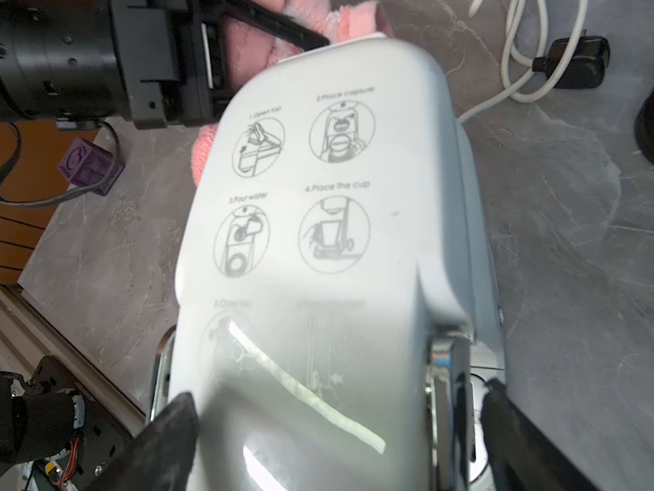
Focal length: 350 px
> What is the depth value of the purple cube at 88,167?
53.1 cm
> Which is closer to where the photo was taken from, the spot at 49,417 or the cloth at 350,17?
The cloth at 350,17
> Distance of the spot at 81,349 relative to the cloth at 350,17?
52.5 cm
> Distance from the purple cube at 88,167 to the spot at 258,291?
55.2 cm
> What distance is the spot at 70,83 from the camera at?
16.8 cm
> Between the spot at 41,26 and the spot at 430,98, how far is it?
17.7 cm
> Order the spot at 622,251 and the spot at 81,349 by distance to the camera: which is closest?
The spot at 622,251
